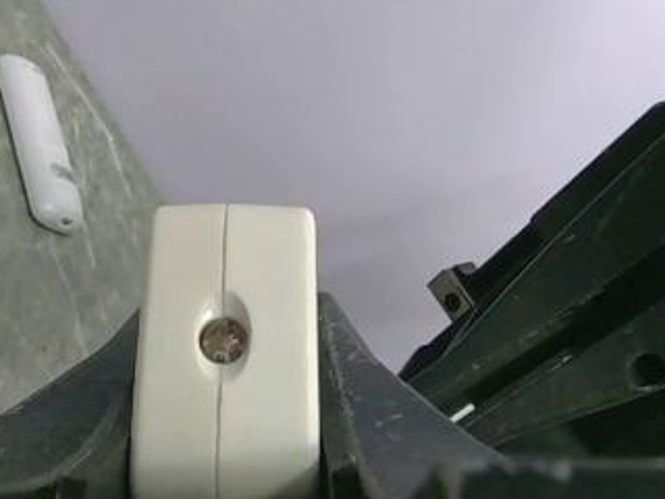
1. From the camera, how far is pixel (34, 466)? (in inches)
I'd estimate 2.9 in.
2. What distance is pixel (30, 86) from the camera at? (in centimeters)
Estimated at 57.3 cm.
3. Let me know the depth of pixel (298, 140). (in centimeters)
Depth: 77.4 cm.
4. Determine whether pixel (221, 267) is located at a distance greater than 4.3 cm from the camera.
yes
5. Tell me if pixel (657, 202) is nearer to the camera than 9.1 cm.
no
